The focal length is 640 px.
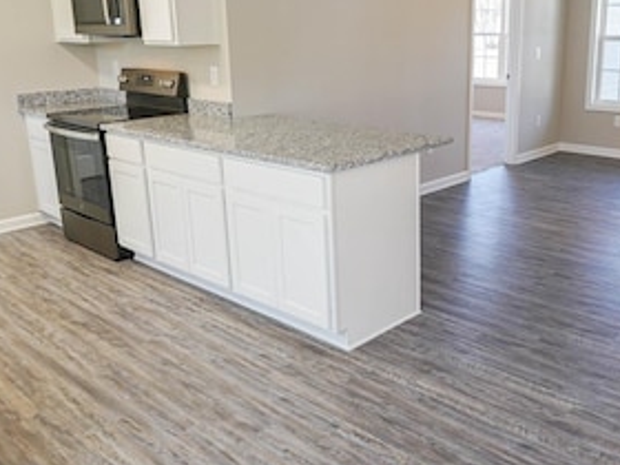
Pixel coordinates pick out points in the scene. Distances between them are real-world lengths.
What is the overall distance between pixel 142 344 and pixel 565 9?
617 cm

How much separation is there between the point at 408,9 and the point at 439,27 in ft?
1.52

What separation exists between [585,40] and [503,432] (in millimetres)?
5975

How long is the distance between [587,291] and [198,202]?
7.68 feet

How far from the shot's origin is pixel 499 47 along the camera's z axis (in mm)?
9474

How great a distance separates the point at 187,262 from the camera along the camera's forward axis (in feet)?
13.0

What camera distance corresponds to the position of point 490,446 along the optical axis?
94.9 inches

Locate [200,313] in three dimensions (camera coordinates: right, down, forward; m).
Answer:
(-0.58, 0.44, 3.70)

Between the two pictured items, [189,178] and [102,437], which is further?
[189,178]

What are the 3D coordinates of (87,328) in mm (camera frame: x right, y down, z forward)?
(-1139, 495, 3598)

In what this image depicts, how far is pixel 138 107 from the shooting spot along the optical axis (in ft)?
16.0

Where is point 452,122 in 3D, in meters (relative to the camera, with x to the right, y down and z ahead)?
(1.39, -1.06, 5.95)

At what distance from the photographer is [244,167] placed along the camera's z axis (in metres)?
3.34

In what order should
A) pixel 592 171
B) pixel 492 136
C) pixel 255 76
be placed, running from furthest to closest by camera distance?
pixel 492 136 → pixel 592 171 → pixel 255 76

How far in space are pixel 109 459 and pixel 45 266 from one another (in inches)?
90.7

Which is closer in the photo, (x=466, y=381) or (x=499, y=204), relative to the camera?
(x=466, y=381)

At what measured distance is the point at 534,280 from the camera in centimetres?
385

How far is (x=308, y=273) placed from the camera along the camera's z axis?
3.17 m

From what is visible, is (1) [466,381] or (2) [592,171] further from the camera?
(2) [592,171]

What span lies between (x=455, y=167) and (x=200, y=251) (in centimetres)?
319

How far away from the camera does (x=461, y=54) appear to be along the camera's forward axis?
5.81 m

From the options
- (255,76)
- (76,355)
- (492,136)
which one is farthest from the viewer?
(492,136)

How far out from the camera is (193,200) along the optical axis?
12.3ft
